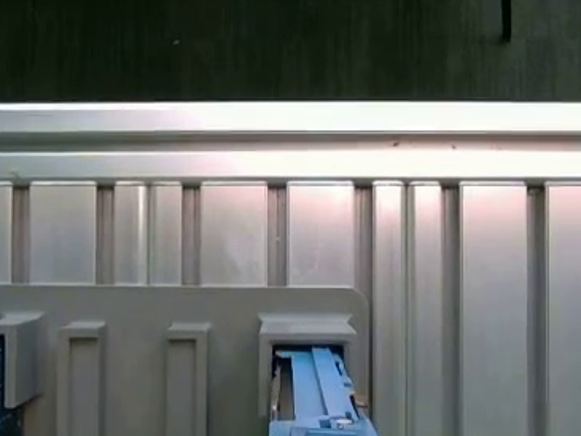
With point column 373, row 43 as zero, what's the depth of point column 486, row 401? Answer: -829 millimeters
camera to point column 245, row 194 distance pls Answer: 289 millimeters
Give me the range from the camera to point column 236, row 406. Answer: 276 millimeters
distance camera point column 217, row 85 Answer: 1105 millimeters
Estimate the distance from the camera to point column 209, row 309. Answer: 279 millimeters
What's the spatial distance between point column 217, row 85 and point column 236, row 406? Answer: 893 millimeters
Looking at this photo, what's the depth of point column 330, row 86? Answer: 1108 millimeters
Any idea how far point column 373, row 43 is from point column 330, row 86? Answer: 108 millimeters
